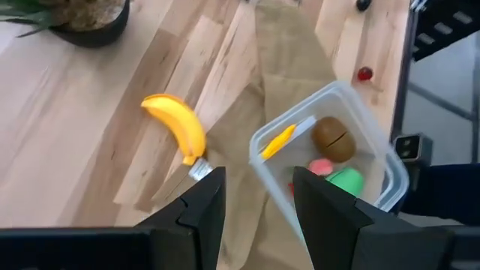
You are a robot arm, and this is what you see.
Which way do you shift the gripper sideways to narrow the gap between it and the dull brown kiwi?
Right.
Looking at the picture, is the red strawberry at pixel (x=321, y=166) to the right or to the left of the fingertips?
Right.
Say the robot moves its gripper 15 inches forward in the direction it's pointing. Would the fingertips end up short of where they'd be level with the dull brown kiwi?
No.
